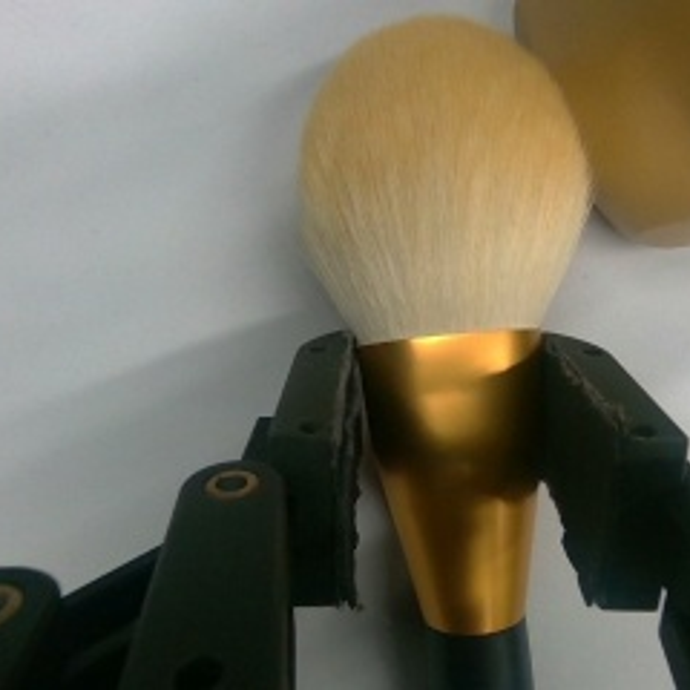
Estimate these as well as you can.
the gold ferrule at column 449, row 383 physical width: 2.2 cm
d(the gold ferrule at column 449, row 383, the makeup brush at column 441, row 150): 3.0 cm
the gold ferrule at column 449, row 383 real-world length: 4.2 cm
